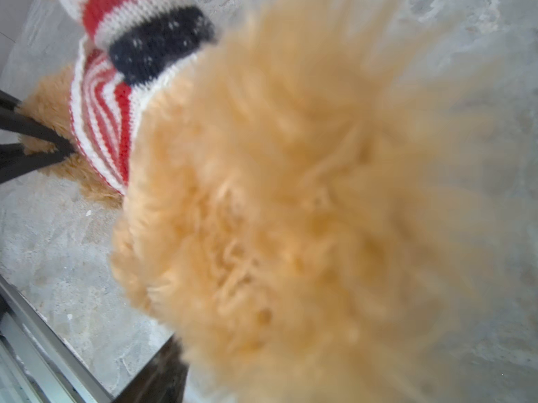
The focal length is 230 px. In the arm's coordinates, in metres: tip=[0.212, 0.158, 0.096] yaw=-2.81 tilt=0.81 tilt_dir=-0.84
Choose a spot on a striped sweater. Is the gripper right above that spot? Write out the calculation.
Striped sweater: pixel (147, 28)
Spot straight below the gripper: (301, 314)
Gap right in the picture ≈ -0.033 m
Gap up in the picture ≈ 0.120 m
Picture right, in the arm's axes = (cos(yaw), sin(yaw)) = (cos(-2.81), sin(-2.81)) = (-0.946, -0.326)
Picture up, in the arm's axes = (-sin(yaw), cos(yaw)) = (0.326, -0.946)
Move = gap right × picture right + gap up × picture up = -0.033 × (-0.946, -0.326) + 0.120 × (0.326, -0.946) = (0.070, -0.103) m
Target = tip + move = (0.212, 0.158) + (0.070, -0.103) = (0.282, 0.055) m
Length of the move = √(0.070² + (-0.103)²) = 0.125 m
Lined up (within 0.02 m)? 0.125 ≥ 0.02, so no
